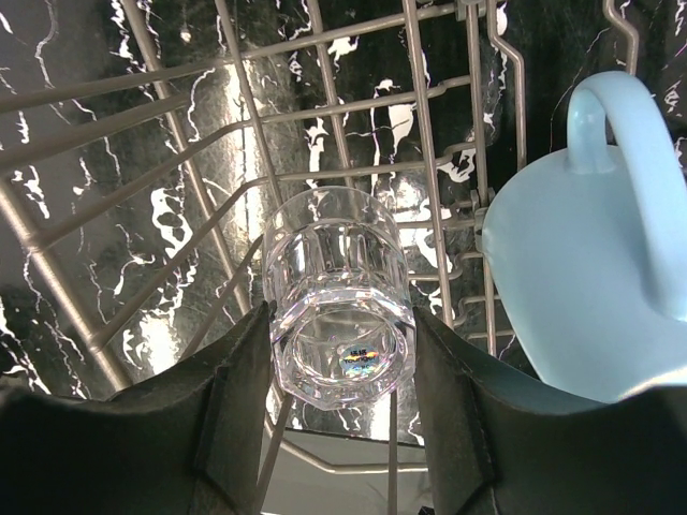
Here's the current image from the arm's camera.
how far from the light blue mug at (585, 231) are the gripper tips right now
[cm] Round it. 9
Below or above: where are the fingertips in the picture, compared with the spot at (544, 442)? above
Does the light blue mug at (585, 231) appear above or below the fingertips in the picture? above
